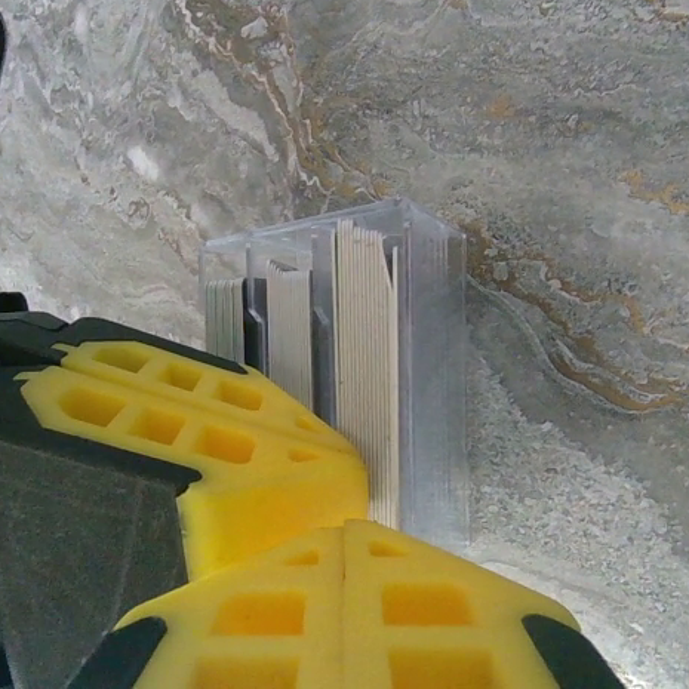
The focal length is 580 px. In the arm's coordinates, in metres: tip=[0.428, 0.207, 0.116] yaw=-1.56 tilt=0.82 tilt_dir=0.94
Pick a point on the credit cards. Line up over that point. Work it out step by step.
Credit cards: at (365, 363)
Going straight down, the gripper lands at: (562, 454)
Offset right in the image ≈ -0.013 m
Offset up in the image ≈ 0.030 m
Image right, in the arm's axes = (cos(yaw), sin(yaw)) = (cos(-1.56), sin(-1.56)) = (0.011, -1.000)
Image up, in the arm's axes = (-sin(yaw), cos(yaw)) = (1.000, 0.011)
Move = offset right * image right + offset up * image up = -0.013 * (0.011, -1.000) + 0.030 * (1.000, 0.011) = (0.030, 0.013) m
Goal = tip + move = (0.428, 0.207) + (0.030, 0.013) = (0.458, 0.220) m
Distance to move = sqrt(0.030^2 + 0.013^2) = 0.033 m
Lined up before the move (within 0.02 m)? 0.033 >= 0.02, so no
